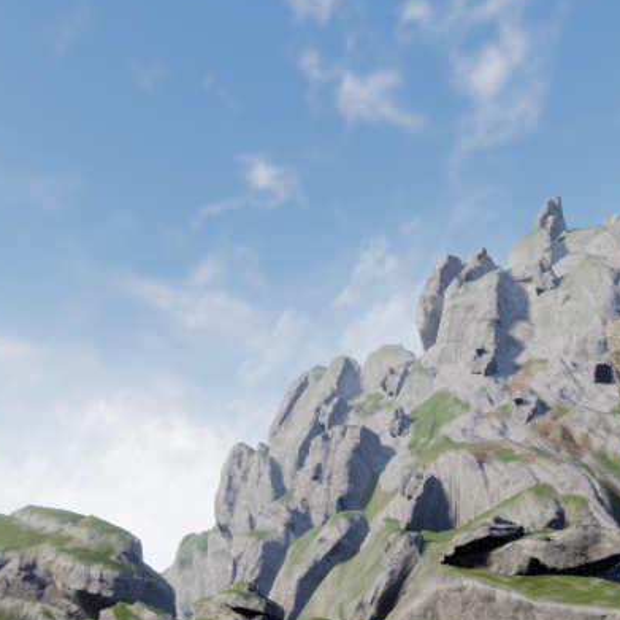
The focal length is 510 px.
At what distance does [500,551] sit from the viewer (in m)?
58.6

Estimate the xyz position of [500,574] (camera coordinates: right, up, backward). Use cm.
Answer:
(2109, -3036, -5727)

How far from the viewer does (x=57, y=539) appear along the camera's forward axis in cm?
6775

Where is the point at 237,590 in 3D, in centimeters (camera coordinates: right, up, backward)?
(-893, -3435, -5661)

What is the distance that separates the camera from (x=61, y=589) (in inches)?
2400

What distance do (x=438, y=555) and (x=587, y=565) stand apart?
65.5 feet

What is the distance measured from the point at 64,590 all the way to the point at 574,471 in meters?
77.0

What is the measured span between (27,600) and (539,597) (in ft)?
206

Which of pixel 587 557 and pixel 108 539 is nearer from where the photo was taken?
pixel 587 557

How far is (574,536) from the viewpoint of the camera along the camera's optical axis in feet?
194

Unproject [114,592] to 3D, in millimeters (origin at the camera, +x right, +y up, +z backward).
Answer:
(-26184, -38026, -60036)

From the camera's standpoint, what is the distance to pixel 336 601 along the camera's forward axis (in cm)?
6695

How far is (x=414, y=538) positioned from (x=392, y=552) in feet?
15.5

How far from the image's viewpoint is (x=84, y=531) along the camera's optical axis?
70.4 metres

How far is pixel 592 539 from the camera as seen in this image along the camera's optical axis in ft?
195

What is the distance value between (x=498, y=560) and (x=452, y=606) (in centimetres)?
771

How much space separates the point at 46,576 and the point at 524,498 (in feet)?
224

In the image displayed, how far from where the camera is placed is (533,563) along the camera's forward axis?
5650cm

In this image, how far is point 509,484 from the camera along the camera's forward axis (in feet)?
267
